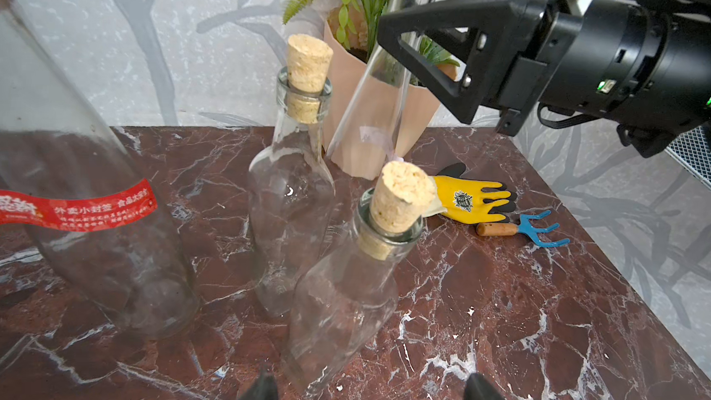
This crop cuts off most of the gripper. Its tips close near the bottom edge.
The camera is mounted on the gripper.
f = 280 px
What distance is the tall bottle at pixel (291, 184) from the camera at? -> ~7.3 inches
in gripper-cam coordinates, is the tall bottle at pixel (291, 184) an up move or a down move? -> up
How far into the scene is the cork at pixel (310, 53), counting from the camera? -> ~5.4 inches
In the end effector frame, what up/down move lines me up with the cork at pixel (310, 53)? -> up 3.8 inches
What is the distance between the camera and the red label? -> ~6.8 inches
what correction lines the end effector up with the red label? horizontal and vertical -> left 5.6 inches, then up 1.0 inches
side-to-side offset of the cork at pixel (310, 53) from fingertips -> left 1.1 inches
Tell me whether the tall bottle at pixel (291, 184) is left or right of the end effector. -> left
